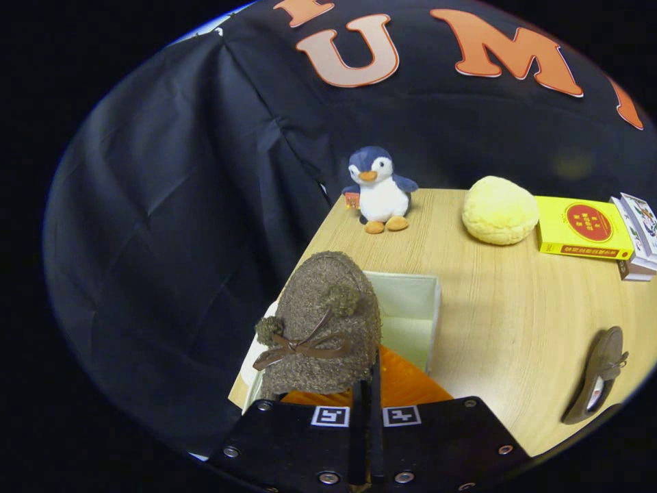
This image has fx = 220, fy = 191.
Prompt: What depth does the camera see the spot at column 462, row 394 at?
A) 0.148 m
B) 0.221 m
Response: B) 0.221 m

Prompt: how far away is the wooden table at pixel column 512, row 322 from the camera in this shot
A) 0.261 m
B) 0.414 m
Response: A) 0.261 m

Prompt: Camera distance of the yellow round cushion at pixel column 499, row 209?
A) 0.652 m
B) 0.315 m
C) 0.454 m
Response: B) 0.315 m

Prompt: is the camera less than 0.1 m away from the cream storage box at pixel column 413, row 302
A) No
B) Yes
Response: A) No

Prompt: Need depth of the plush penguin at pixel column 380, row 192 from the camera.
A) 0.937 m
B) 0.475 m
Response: B) 0.475 m

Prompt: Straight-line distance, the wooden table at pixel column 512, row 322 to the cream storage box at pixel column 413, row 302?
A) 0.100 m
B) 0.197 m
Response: B) 0.197 m

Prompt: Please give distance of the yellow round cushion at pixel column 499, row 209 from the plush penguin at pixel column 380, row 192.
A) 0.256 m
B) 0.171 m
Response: A) 0.256 m

